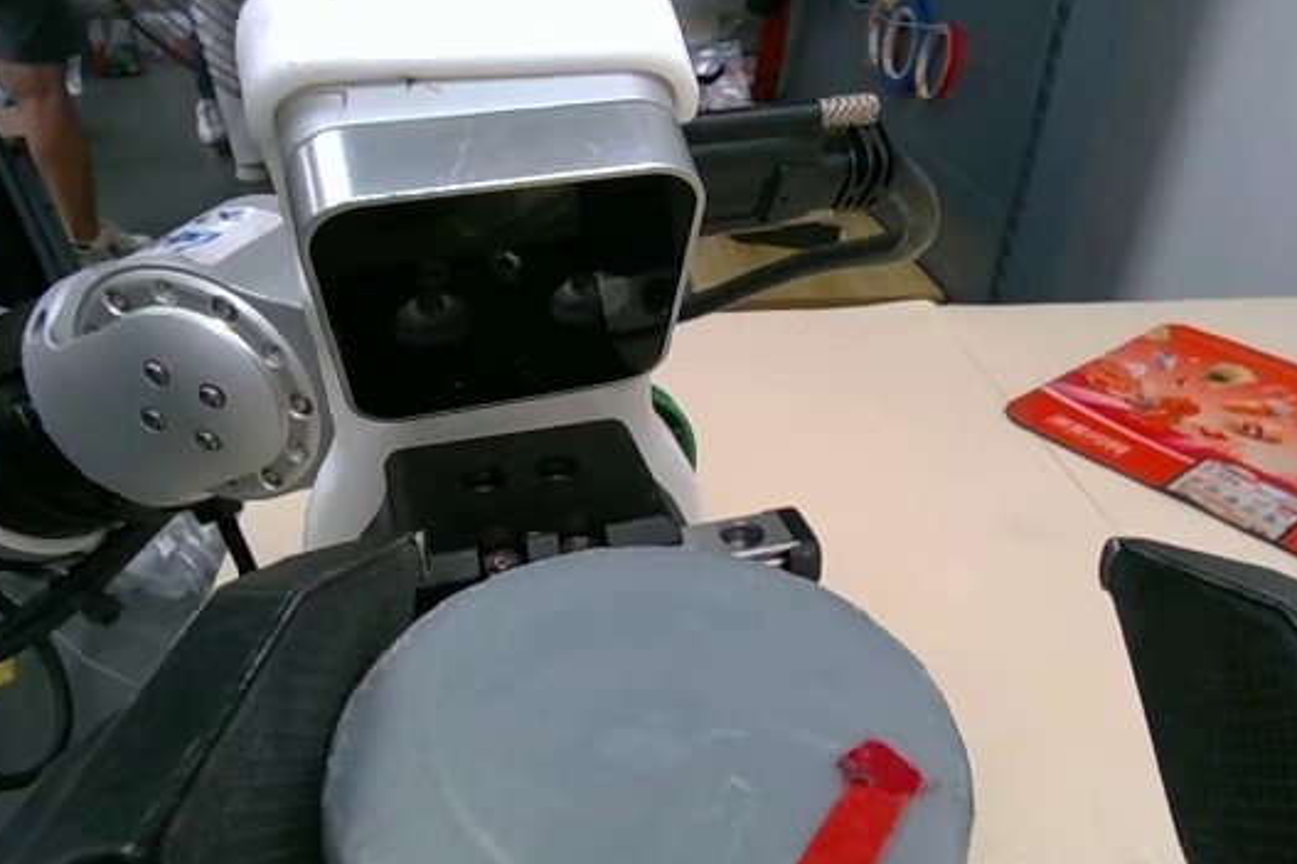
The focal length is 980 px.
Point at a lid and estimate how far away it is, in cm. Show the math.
Location: (589, 766)
Edge pixels: (328, 833), (968, 833)
Size in pixels = 968 - 328 = 640 px
True size ~ 4.4 cm
Depth = focal length * true size / size in pixels = 980 * 4.4 / 640 = 6.7 cm
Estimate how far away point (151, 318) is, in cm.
20.0
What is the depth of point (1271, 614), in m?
0.073
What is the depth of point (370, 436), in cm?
14.2
